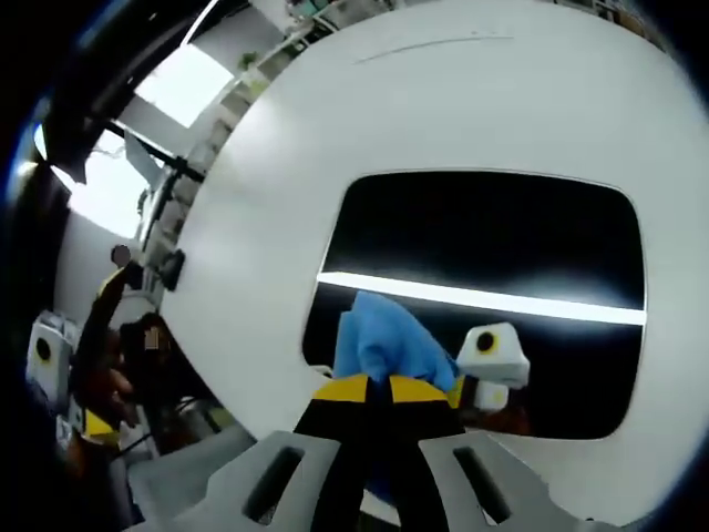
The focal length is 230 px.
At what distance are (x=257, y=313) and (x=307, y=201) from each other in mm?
122

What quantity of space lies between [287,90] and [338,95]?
294 millimetres

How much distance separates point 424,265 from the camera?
0.463 ft

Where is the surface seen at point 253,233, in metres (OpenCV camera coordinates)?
(-0.138, -0.046, 0.258)

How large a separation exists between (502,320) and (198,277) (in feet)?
1.362

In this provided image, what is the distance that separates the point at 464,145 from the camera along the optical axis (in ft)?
0.510

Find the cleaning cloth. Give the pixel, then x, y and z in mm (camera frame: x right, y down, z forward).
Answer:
[388,338], at (11, 35, 117)

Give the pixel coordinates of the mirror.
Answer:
[487,244]

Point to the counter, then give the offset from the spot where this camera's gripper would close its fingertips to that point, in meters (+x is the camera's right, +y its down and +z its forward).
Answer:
(443, 111), offset (0.062, -0.208, 0.048)

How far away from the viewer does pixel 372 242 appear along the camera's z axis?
0.165 meters

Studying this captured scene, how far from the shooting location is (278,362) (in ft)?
0.592

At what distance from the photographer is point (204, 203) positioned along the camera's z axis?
433mm

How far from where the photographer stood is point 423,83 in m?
0.203

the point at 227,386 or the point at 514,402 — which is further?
the point at 227,386

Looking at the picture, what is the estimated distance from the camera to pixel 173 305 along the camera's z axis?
0.376 metres

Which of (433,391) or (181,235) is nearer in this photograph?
(433,391)

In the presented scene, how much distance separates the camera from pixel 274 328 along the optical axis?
0.635 ft

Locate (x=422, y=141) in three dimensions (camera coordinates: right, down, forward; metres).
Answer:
(0.048, -0.113, 0.176)

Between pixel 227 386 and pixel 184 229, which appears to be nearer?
pixel 227 386

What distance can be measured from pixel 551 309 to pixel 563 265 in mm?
27
